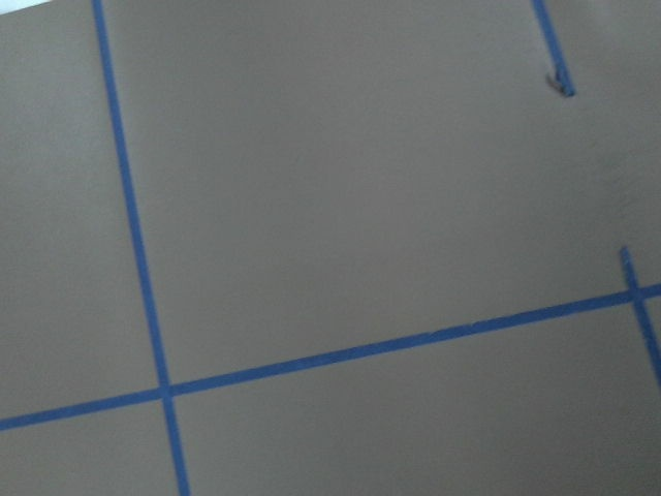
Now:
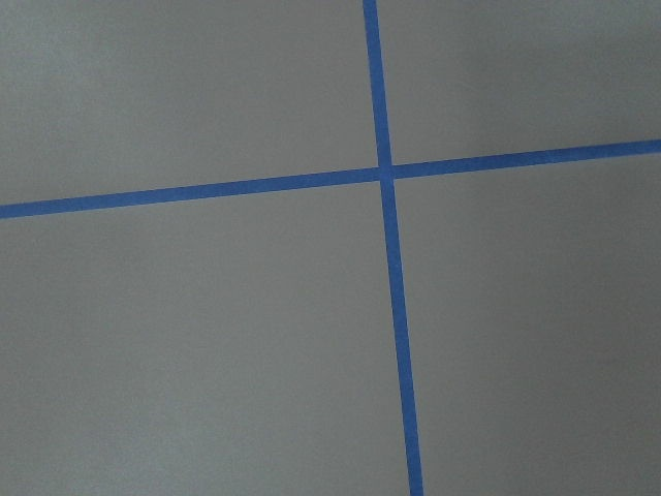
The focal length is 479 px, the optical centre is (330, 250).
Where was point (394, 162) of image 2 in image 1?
[171, 382]
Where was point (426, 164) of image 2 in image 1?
[197, 380]
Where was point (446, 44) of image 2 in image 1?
[205, 278]
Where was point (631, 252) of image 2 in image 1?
[379, 442]
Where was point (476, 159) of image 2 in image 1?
[238, 372]
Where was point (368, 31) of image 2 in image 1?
[143, 274]
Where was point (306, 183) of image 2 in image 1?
[102, 406]
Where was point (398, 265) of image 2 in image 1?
[181, 471]
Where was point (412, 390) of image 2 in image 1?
out of view
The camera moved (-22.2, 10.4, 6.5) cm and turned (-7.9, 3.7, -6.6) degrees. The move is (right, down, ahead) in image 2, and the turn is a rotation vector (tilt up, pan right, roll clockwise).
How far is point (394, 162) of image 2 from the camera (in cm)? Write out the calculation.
Match in image 1: (171, 382)
Lens distortion: small
Without the rotation = (171, 382) rotated by (7.9, -3.7, 6.6) degrees = (130, 295)
Parallax in x = 130 - 394 = -264 px
Pixels from centre = 130 - 330 = -200 px
Depth = (focal length · move right - pixels from centre · move ahead) / parallax = (479 · (-22.2) - (-200) · 6.5) / (-264) = (-10633.8 - (-1300)) / (-264) = -9333.8 / (-264) = 35.4 cm
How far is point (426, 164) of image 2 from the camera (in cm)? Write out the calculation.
Match in image 1: (197, 380)
Lens distortion: small
Without the rotation = (197, 380) rotated by (7.9, -3.7, 6.6) degrees = (157, 296)
Parallax in x = 157 - 426 = -269 px
Pixels from centre = 157 - 330 = -173 px
Depth = (focal length · move right - pixels from centre · move ahead) / parallax = (479 · (-22.2) - (-173) · 6.5) / (-269) = (-10633.8 - (-1124.5)) / (-269) = -9509.3 / (-269) = 35.4 cm
